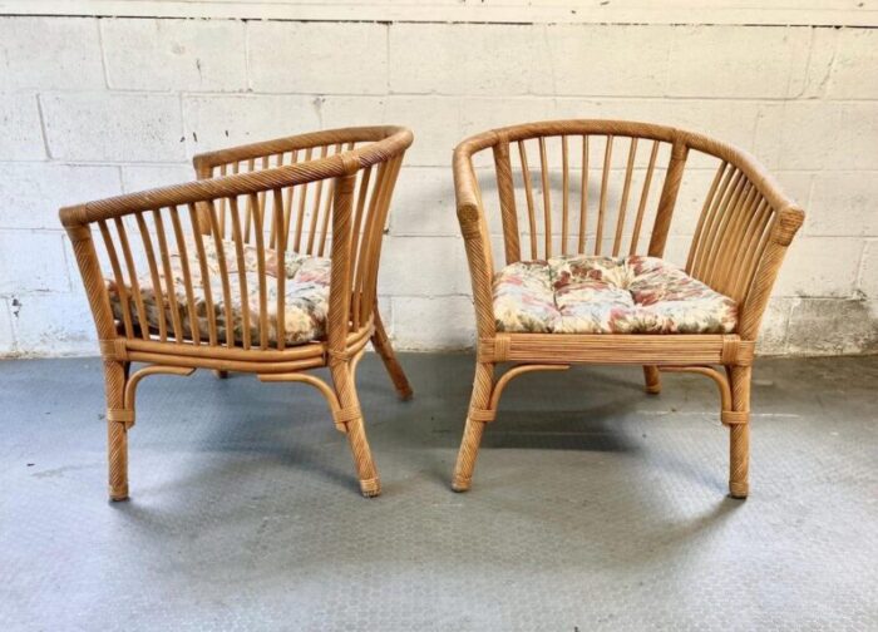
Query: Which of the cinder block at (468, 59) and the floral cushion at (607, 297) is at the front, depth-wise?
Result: The floral cushion.
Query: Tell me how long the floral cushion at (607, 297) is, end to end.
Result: 0.50 m.
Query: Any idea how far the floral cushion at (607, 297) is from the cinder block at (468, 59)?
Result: 0.74 m.
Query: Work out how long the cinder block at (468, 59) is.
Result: 0.39 m.
